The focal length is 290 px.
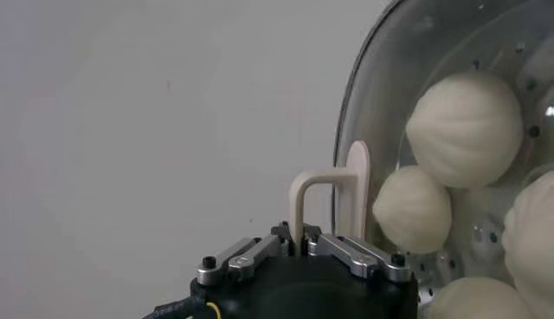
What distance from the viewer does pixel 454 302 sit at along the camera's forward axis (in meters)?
0.178

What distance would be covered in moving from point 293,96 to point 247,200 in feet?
0.634

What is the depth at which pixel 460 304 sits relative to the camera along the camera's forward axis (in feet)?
0.568

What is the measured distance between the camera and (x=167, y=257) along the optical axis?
50.0cm

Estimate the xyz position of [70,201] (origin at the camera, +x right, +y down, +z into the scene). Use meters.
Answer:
(-0.362, 0.065, 0.496)

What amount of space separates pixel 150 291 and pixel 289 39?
0.496 m

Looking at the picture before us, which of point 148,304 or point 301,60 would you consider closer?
point 301,60

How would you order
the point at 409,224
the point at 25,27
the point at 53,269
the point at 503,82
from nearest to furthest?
the point at 503,82 → the point at 409,224 → the point at 25,27 → the point at 53,269

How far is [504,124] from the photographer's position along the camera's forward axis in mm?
167

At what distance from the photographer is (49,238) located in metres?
0.502

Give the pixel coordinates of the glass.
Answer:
[407,61]

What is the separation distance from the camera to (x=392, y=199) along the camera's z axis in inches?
9.82

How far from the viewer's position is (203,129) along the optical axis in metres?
0.480

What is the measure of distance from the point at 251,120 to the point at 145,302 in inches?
14.68

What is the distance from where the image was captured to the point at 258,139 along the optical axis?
48.5 centimetres

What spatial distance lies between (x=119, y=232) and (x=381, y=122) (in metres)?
0.468

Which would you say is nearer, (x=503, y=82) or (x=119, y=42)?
(x=503, y=82)

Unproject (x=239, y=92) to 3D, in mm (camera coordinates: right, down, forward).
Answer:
(-63, -119, 474)
